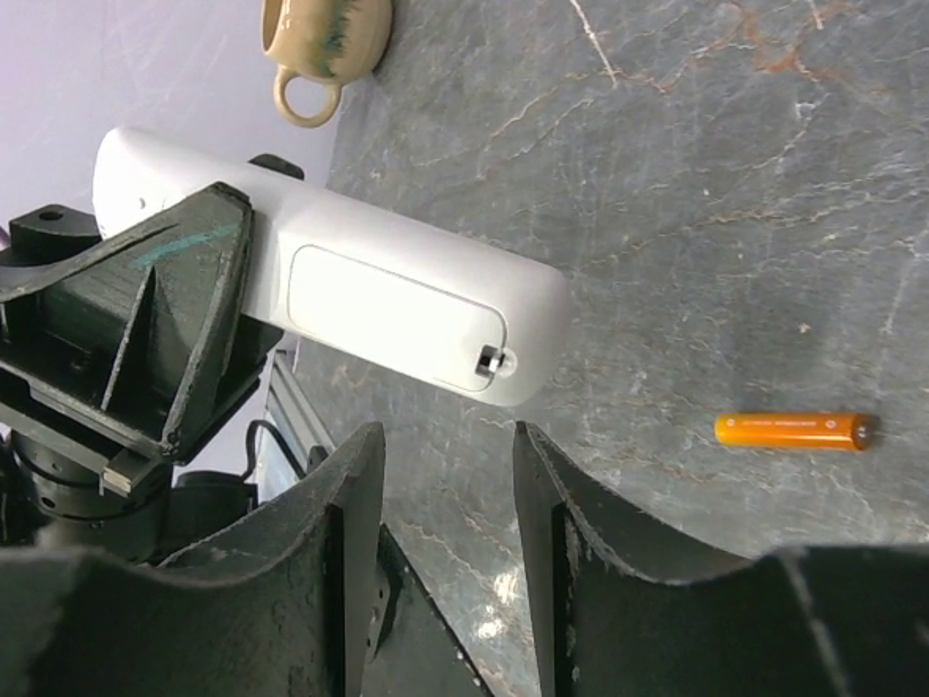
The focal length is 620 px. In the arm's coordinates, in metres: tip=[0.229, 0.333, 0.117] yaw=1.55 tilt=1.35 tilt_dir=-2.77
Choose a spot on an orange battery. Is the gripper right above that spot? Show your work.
Orange battery: at (739, 430)
Spot straight below the gripper: (729, 453)
Gap right in the picture ≈ 0.011 m
Gap up in the picture ≈ 0.005 m
Picture right, in the arm's axes = (cos(yaw), sin(yaw)) = (cos(1.55), sin(1.55)) = (0.021, 1.000)
Picture up, in the arm's axes = (-sin(yaw), cos(yaw)) = (-1.000, 0.021)
Move = gap right × picture right + gap up × picture up = 0.011 × (0.021, 1.000) + 0.005 × (-1.000, 0.021) = (-0.005, 0.011) m
Goal = tip + move = (0.229, 0.333) + (-0.005, 0.011) = (0.224, 0.344) m
Length of the move = √((-0.005)² + 0.011²) = 0.012 m
Lined up (within 0.02 m)? 0.012 < 0.02, so yes
